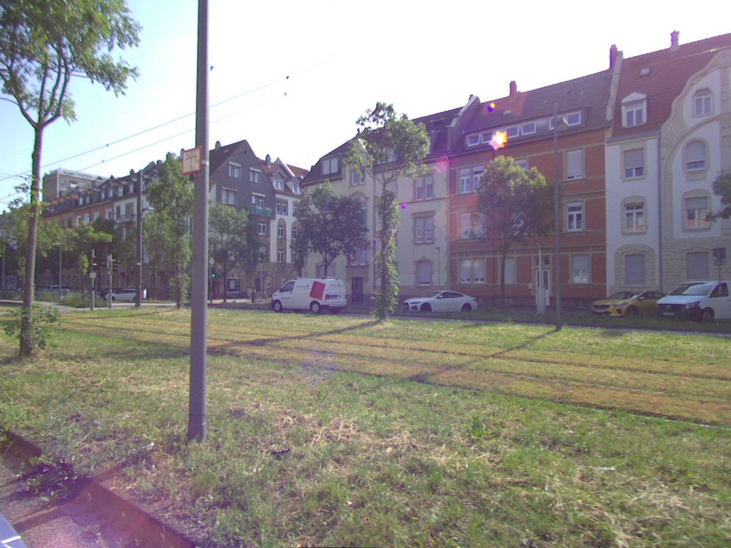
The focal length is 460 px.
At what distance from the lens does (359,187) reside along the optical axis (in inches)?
1671

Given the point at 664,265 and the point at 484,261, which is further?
the point at 484,261

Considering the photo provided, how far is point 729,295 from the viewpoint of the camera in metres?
18.2

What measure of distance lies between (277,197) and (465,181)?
1396 inches

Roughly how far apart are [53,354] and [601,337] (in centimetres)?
1219

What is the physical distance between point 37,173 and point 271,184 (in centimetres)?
5827

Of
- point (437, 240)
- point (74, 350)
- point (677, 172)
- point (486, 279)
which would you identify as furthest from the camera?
point (437, 240)

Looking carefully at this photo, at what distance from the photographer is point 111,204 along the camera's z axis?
71536 mm

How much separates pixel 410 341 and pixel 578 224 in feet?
82.3

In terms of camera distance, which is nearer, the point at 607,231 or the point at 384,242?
the point at 384,242

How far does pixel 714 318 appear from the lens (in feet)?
60.7

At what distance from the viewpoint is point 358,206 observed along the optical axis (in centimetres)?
3446

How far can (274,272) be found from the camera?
64602 millimetres

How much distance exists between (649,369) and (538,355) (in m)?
1.90

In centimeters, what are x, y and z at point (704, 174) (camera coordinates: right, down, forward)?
(1984, -568, 2817)

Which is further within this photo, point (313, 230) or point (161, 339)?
point (313, 230)

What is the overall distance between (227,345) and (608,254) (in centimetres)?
2804

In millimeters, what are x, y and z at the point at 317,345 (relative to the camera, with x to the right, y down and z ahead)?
(-1153, 1653, 10821)

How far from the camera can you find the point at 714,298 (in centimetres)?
1848

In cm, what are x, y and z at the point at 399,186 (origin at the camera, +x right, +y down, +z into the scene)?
(297, -749, 4015)

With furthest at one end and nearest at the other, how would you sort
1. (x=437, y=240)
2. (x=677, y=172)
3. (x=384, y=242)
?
1. (x=437, y=240)
2. (x=677, y=172)
3. (x=384, y=242)

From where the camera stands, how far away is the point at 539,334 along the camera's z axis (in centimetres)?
1222

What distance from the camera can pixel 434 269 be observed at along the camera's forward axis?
38109 millimetres
